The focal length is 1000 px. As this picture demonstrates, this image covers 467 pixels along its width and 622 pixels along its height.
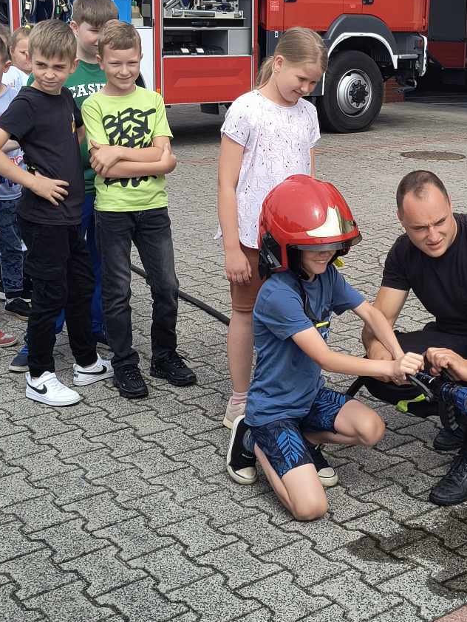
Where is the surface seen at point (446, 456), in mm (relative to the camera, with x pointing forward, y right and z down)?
(4226, 897, 609)

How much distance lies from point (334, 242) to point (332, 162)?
822 centimetres

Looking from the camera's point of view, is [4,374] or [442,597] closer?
[442,597]

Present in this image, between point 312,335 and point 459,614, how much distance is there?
1021 mm

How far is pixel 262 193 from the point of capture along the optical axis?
13.7 feet

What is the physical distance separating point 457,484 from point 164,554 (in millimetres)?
1117

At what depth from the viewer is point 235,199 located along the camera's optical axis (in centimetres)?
417

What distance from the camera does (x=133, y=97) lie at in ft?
15.4

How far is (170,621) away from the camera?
3139 mm

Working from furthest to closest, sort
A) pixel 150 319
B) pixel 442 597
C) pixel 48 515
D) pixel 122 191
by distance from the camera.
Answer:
pixel 150 319
pixel 122 191
pixel 48 515
pixel 442 597

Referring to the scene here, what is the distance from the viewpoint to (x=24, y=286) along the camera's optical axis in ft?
20.9

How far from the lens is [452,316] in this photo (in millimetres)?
3872

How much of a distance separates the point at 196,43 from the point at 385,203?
4343 mm

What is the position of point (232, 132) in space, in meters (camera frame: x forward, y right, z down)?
(4.11, 0.00, -0.74)

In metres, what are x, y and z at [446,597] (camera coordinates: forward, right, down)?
(3.22, 0.68, 0.90)

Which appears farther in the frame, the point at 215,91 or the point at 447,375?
the point at 215,91

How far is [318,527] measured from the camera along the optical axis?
12.0ft

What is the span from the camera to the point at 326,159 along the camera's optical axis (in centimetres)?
1166

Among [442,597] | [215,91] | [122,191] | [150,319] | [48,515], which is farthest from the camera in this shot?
[215,91]

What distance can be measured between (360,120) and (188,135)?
7.94 ft

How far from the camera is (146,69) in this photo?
450 inches

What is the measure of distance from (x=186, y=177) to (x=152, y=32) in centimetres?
208

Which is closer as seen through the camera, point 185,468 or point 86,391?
point 185,468
